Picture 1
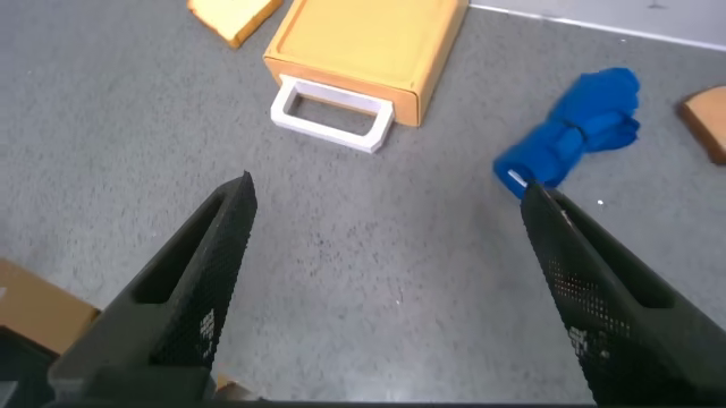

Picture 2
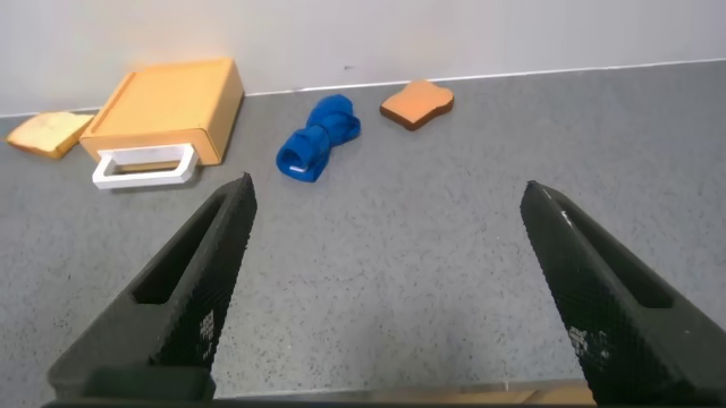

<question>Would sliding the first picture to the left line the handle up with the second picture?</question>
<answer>Yes</answer>
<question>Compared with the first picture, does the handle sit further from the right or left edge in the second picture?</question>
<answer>Right</answer>
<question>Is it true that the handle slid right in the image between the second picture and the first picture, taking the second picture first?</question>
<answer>Yes</answer>
